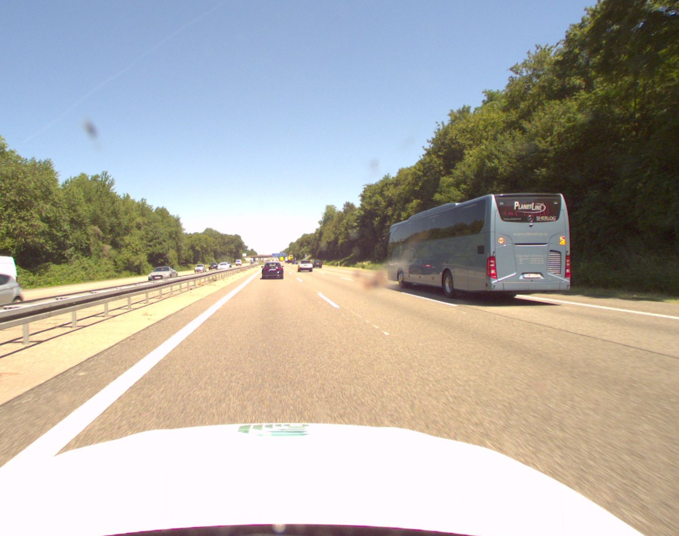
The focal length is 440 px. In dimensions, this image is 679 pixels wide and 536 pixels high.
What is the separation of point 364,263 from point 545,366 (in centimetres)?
6637

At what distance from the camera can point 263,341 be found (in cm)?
787

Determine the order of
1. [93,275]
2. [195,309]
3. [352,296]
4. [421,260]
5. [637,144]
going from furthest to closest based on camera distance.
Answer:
[93,275] > [637,144] > [421,260] > [352,296] > [195,309]

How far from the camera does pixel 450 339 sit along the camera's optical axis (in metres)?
8.32

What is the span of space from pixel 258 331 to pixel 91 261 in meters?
61.2

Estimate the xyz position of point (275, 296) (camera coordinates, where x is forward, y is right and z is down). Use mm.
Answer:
(17455, -2682, 1143)

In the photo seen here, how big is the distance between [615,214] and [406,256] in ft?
34.4

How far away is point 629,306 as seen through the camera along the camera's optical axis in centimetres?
1409

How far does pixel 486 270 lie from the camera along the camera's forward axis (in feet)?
47.8

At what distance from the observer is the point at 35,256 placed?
49.4 meters

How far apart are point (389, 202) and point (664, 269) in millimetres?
53474

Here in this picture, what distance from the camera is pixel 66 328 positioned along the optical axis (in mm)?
9046

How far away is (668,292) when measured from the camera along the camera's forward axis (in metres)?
18.6

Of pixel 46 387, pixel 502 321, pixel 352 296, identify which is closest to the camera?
pixel 46 387

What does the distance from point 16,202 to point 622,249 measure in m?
55.3

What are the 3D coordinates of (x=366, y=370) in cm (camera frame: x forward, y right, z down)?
(600, 30, 135)

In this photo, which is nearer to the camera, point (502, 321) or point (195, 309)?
point (502, 321)

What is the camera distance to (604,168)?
25.1m

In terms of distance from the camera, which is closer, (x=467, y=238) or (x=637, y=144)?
(x=467, y=238)

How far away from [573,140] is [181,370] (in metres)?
25.5

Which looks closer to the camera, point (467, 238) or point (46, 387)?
point (46, 387)

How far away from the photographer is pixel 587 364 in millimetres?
6682

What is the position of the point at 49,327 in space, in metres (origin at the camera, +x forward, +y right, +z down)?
(9.21, -6.73, 1.38)
